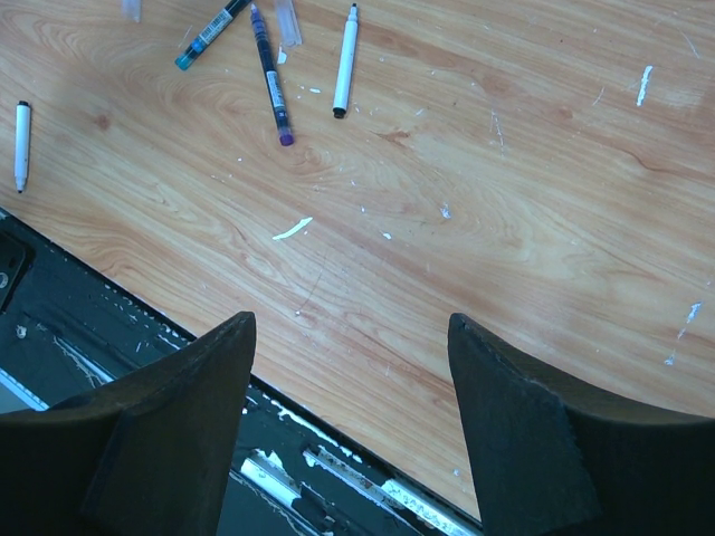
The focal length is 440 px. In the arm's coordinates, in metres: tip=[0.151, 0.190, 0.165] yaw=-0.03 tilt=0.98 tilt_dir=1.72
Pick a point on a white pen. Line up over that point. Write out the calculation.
White pen: at (24, 108)
Going straight down, the gripper lands at: (401, 314)
Error right in the picture ≈ -0.346 m
Error up in the picture ≈ 0.185 m
Picture right, in the arm's axes = (cos(yaw), sin(yaw)) = (cos(-0.03), sin(-0.03)) = (1.000, -0.030)
Picture up, in the arm's axes = (-sin(yaw), cos(yaw)) = (0.030, 1.000)
Move = error right * picture right + error up * picture up = -0.346 * (1.000, -0.030) + 0.185 * (0.030, 1.000) = (-0.340, 0.195) m
Goal = tip + move = (0.151, 0.190) + (-0.340, 0.195) = (-0.189, 0.385) m
Length of the move = sqrt((-0.340)^2 + 0.195^2) = 0.392 m
Lined up before the move (within 0.02 m)? 0.392 >= 0.02, so no
